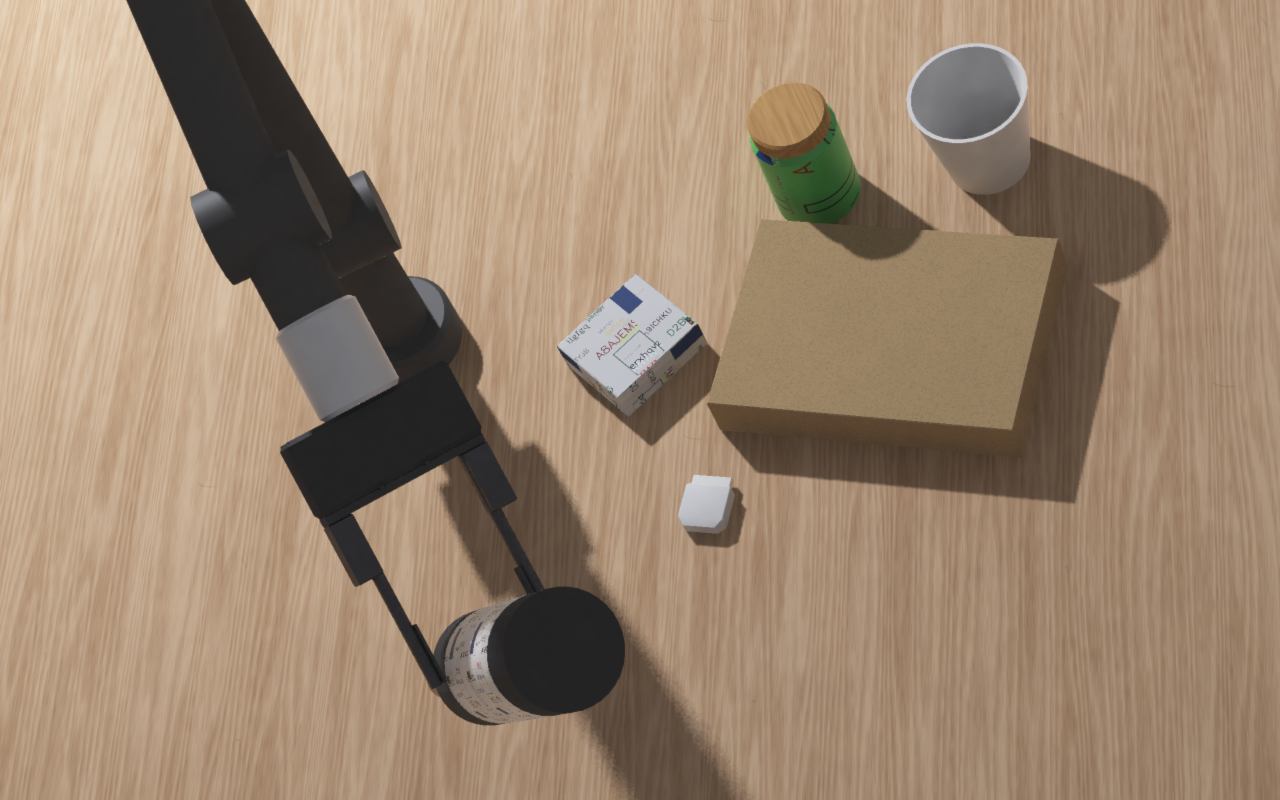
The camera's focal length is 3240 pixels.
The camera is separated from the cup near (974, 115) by 2.42m.
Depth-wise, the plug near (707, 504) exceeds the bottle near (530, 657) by 0.38m.
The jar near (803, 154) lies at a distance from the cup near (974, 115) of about 0.15m.
